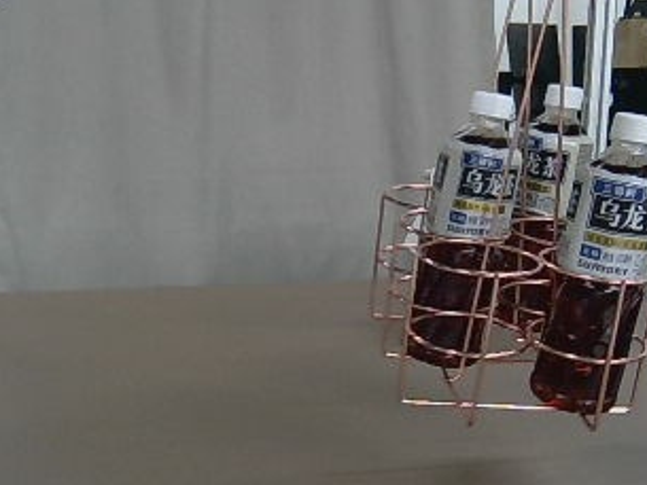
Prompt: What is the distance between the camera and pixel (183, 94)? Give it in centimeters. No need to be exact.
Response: ~194 centimeters

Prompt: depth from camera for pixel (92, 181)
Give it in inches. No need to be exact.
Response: ~77 inches

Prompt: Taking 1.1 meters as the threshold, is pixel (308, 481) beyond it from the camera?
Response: No

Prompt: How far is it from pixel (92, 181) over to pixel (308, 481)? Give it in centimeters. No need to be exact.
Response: ~128 centimeters

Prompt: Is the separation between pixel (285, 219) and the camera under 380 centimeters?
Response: Yes

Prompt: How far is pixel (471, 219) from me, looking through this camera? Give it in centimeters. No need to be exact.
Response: ~66 centimeters

